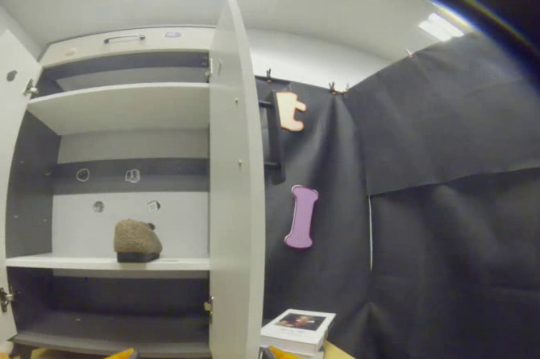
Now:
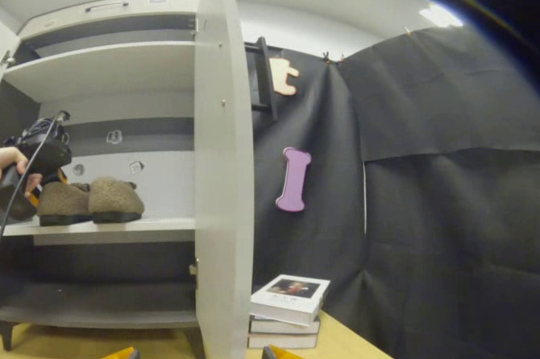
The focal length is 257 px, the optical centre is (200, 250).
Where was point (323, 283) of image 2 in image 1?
[329, 316]
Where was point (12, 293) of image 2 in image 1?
[33, 320]
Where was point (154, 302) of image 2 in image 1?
[169, 334]
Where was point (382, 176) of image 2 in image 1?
[386, 209]
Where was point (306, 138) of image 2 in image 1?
[314, 174]
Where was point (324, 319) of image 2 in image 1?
[329, 349]
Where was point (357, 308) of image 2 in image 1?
[363, 339]
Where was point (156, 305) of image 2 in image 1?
[172, 337]
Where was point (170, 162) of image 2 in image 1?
[186, 203]
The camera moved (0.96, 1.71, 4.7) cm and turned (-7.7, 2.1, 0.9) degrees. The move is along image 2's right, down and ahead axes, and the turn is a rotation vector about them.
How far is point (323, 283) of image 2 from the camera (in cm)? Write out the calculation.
Same point in image 1: (329, 316)
Lens distortion: too large to triangulate
Estimated depth ≈ 68.9 cm
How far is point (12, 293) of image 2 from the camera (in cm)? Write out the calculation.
Same point in image 1: (33, 320)
Lens distortion: too large to triangulate
Estimated depth ≈ 51.0 cm
